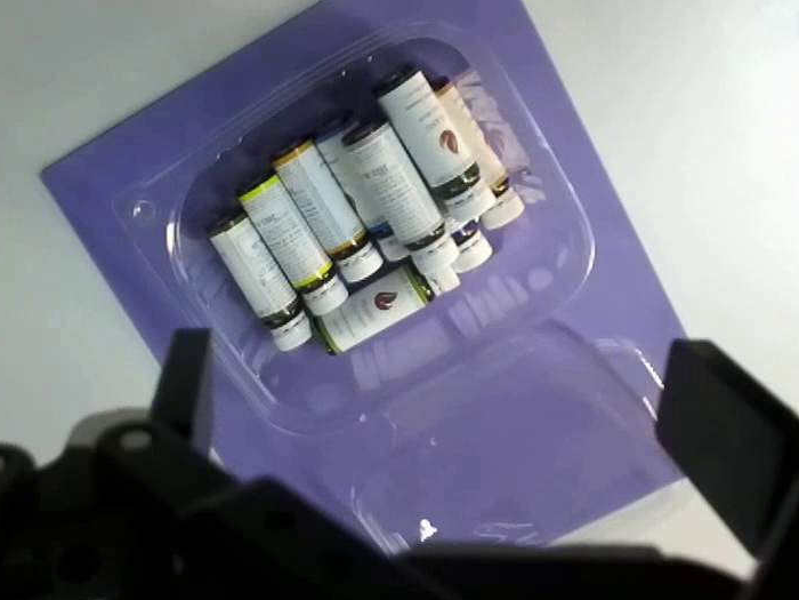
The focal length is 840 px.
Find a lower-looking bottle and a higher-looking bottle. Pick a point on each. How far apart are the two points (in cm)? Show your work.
Lower-looking bottle: at (378, 305), depth: about 42.9 cm
Higher-looking bottle: at (505, 210), depth: about 41.5 cm
Offset in the image plane: about 7.8 cm
Depth offset = 42.9 - 41.5 = 1.4 cm
Total distance = sqrt(offset in the image plane^2 + depth offset^2) = sqrt(7.8^2 + 1.4^2) = 7.9 cm
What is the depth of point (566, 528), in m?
0.48
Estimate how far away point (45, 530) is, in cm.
11.0
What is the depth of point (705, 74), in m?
0.42
